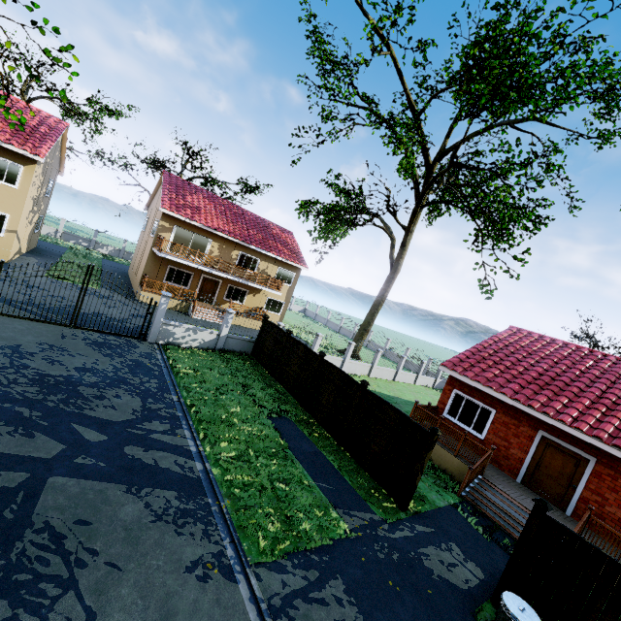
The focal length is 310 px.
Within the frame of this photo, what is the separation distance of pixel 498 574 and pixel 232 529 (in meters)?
6.80

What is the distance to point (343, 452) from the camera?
11109 millimetres

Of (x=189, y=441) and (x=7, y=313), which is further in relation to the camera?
(x=7, y=313)

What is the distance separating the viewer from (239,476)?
26.3 ft

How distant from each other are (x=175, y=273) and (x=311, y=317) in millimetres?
30840

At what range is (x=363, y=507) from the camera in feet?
28.1

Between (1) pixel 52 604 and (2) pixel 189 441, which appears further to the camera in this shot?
(2) pixel 189 441

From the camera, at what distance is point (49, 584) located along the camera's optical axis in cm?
446

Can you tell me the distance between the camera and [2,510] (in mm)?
5184

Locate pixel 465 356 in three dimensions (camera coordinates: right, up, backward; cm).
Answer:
(772, -230, -1548)

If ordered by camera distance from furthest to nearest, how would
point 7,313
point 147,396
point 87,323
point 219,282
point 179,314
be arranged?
point 219,282 → point 179,314 → point 87,323 → point 7,313 → point 147,396

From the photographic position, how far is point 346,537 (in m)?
7.30

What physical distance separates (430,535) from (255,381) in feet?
28.9

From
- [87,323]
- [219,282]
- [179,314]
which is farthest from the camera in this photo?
[219,282]

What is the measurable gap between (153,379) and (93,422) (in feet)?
11.4

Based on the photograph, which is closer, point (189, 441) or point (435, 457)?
point (189, 441)

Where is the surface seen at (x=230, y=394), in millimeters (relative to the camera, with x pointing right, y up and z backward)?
(-3283, -3442, -12734)

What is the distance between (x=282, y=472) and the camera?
8844 mm

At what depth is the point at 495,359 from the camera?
589 inches

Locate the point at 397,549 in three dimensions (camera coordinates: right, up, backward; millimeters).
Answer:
(2097, -5774, -7496)

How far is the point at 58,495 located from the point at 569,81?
21901 mm

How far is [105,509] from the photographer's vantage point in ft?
19.3

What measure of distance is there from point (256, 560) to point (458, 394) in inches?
474
